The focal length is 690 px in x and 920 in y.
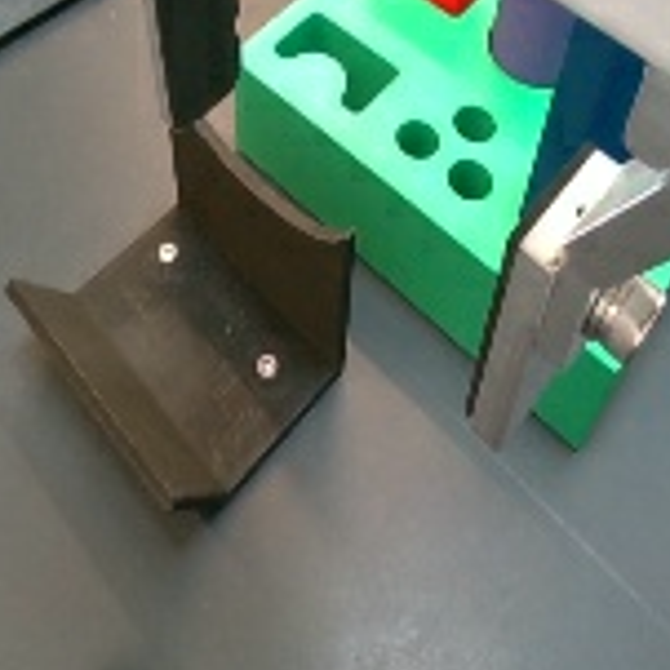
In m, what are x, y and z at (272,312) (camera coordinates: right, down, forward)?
(-0.032, -0.008, 0.350)

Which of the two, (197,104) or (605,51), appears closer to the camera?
(197,104)

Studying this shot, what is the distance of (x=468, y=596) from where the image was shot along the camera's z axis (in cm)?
29.6

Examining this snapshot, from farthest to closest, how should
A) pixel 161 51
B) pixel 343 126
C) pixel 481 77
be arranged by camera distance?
pixel 481 77
pixel 343 126
pixel 161 51

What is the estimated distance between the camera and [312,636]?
0.284m

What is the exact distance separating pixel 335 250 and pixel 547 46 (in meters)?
0.152

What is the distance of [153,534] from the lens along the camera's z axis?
0.982 feet

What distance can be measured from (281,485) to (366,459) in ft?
0.133

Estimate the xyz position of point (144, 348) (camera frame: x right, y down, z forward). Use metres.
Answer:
(-0.094, 0.005, 0.335)

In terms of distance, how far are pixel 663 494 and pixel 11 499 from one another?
11.72 inches

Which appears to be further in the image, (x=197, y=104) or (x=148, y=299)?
(x=148, y=299)

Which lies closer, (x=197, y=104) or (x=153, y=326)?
(x=197, y=104)

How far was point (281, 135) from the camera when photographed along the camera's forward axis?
14.79 inches

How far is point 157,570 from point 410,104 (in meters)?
0.213

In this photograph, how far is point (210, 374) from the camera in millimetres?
331

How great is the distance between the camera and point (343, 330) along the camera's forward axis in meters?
0.324

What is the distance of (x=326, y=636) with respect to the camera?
28.4 centimetres

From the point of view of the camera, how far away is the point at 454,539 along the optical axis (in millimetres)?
308

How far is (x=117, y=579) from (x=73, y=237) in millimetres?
155

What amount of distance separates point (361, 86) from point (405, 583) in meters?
0.214

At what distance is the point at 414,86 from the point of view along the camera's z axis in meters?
0.369

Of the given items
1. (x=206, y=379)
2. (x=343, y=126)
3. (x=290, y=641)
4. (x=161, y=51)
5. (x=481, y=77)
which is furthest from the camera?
(x=481, y=77)

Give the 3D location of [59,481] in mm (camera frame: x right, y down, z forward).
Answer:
(-125, 50, 308)
